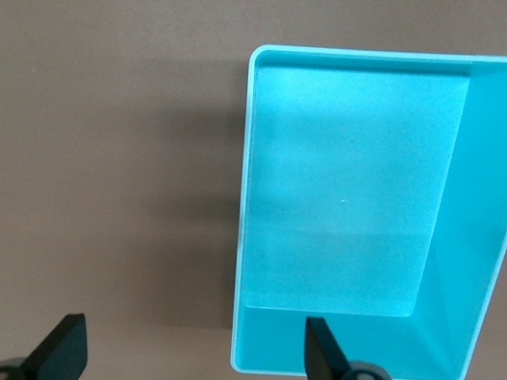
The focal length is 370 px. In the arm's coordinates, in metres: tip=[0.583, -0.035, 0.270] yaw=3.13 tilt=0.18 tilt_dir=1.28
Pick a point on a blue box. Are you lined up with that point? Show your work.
Blue box: pixel (385, 164)
Going straight down, the gripper lands at: (223, 176)
Offset right in the picture ≈ 0.180 m
Offset up in the picture ≈ 0.014 m
Picture right, in the arm's axes = (cos(yaw), sin(yaw)) = (cos(3.13), sin(3.13)) = (-1.000, 0.012)
Picture up, in the arm's axes = (-sin(yaw), cos(yaw)) = (-0.012, -1.000)
Move = offset right · picture right + offset up · picture up = 0.180 · (-1.000, 0.012) + 0.014 · (-0.012, -1.000) = (-0.180, -0.012) m
Goal = tip + move = (0.583, -0.035) + (-0.180, -0.012) = (0.403, -0.047) m
Length of the move = √((-0.180)² + (-0.012)²) = 0.180 m
Lined up (within 0.02 m)? 0.180 ≥ 0.02, so no
